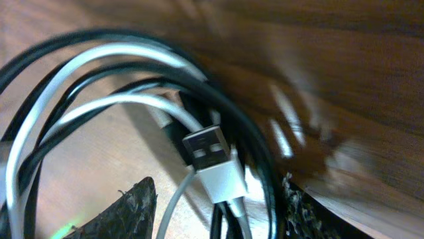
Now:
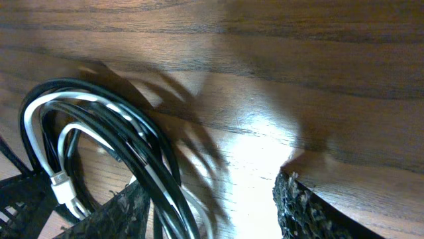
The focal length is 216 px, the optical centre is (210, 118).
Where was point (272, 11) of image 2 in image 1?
out of view
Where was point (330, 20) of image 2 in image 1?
out of view
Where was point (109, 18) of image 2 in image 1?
out of view
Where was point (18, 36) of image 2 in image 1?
out of view
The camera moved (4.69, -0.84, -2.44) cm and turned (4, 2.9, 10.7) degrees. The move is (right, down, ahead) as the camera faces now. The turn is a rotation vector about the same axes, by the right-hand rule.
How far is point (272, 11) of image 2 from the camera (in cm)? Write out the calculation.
Same point in image 1: out of view, so can't triangulate
Depth ≈ 7.0 cm
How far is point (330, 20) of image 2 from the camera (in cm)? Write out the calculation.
Same point in image 1: out of view, so can't triangulate
Depth ≈ 6.5 cm
